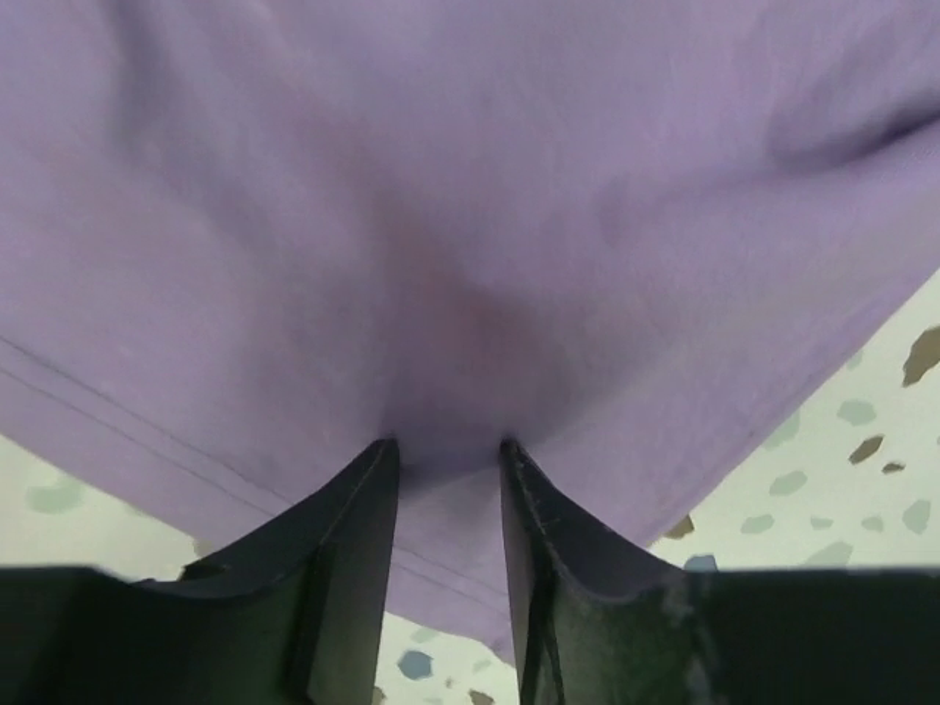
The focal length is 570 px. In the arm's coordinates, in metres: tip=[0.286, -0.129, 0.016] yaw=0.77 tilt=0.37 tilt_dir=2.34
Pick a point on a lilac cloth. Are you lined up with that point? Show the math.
Lilac cloth: pixel (592, 228)
Spot straight below the gripper: (448, 446)
Error right in the image: about 0.032 m
Error up in the image: about 0.058 m
Image right, in the arm's axes = (cos(yaw), sin(yaw)) = (cos(0.77), sin(0.77)) = (0.718, 0.696)
Image up, in the arm's axes = (-sin(yaw), cos(yaw)) = (-0.696, 0.718)
Move = error right * image right + error up * image up = 0.032 * (0.718, 0.696) + 0.058 * (-0.696, 0.718) = (-0.017, 0.064) m
New position = tip + move = (0.286, -0.129) + (-0.017, 0.064) = (0.269, -0.065) m
Distance to move = sqrt((-0.017)^2 + 0.064^2) = 0.066 m
Lined up (within 0.02 m)? 0.066 >= 0.02, so no
